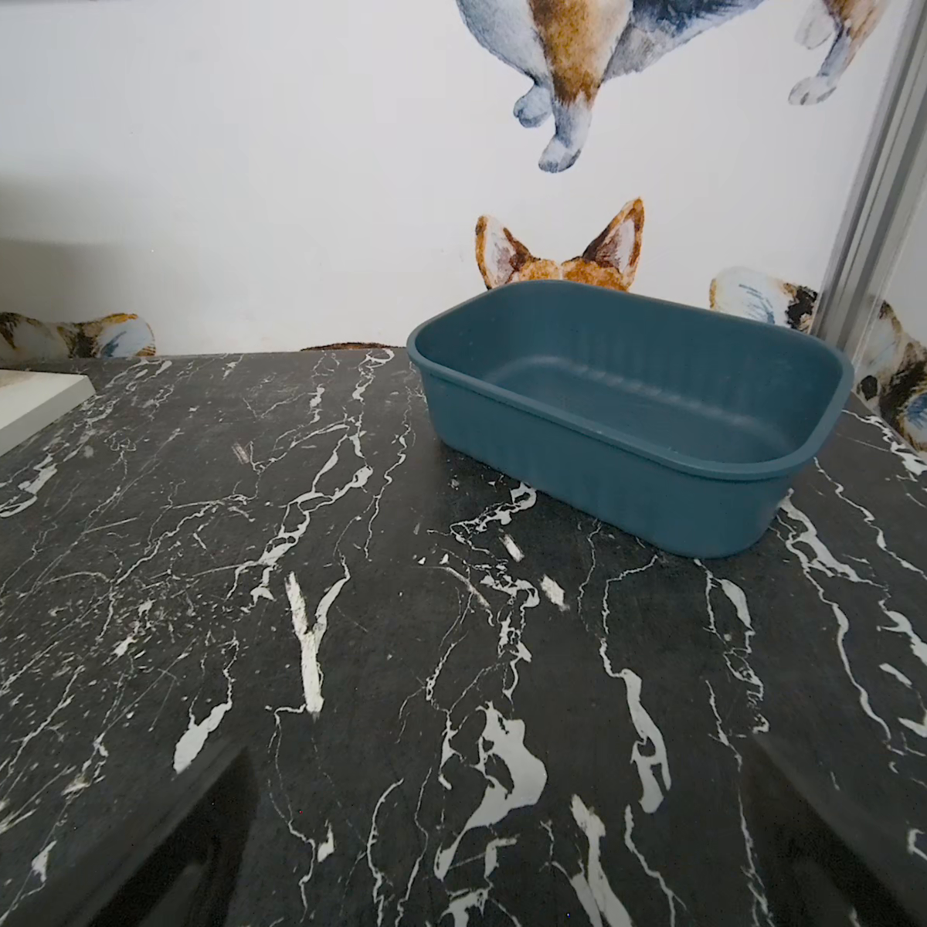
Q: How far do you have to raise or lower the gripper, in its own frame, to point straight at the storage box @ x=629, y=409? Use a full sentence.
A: The TCP, moving up or down in the gripper frame to center on the storage box @ x=629, y=409, needs to go 45 millimetres down.
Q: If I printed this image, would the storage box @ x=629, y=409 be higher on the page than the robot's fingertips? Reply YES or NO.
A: YES.
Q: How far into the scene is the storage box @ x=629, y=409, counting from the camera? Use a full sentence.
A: The storage box appears at a camera distance of 382 millimetres.
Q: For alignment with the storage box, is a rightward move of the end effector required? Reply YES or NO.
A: YES.
